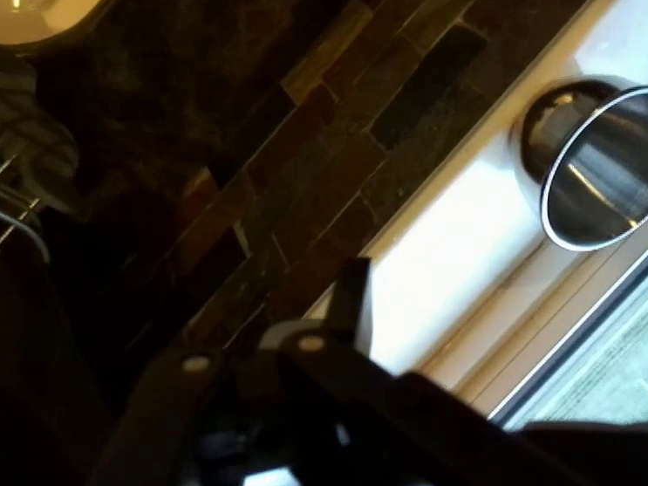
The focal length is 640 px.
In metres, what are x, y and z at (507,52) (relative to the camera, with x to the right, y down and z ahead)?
(0.110, -0.115, 0.372)

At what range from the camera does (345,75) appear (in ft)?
1.630

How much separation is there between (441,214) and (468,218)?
1.9 centimetres

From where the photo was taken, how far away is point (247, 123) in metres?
0.573

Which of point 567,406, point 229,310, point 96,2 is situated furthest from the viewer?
point 96,2

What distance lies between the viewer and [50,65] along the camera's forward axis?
1.664 ft

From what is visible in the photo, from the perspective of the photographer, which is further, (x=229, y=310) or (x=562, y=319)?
(x=229, y=310)

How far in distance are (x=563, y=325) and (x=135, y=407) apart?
0.329 meters

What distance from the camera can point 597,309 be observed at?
1.238 ft

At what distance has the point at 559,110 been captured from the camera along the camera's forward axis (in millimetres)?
292

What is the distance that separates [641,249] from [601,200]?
2.26 inches

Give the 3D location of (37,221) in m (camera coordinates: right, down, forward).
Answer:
(-0.194, -0.016, 0.474)

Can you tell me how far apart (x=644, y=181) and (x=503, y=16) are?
143 mm

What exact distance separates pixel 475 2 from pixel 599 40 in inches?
5.02

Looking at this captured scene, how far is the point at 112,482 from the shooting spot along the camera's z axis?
0.293 feet

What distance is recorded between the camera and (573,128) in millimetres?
273

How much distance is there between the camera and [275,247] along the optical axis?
46.2 centimetres

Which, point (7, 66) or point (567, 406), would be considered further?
point (7, 66)

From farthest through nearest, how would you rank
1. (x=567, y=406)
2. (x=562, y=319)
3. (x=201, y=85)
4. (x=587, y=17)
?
(x=201, y=85) → (x=567, y=406) → (x=562, y=319) → (x=587, y=17)

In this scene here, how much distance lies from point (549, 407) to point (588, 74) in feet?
0.712

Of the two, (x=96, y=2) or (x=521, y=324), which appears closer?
(x=521, y=324)

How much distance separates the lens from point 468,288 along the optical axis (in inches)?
15.20

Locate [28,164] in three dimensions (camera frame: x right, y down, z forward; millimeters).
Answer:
(-187, -51, 444)
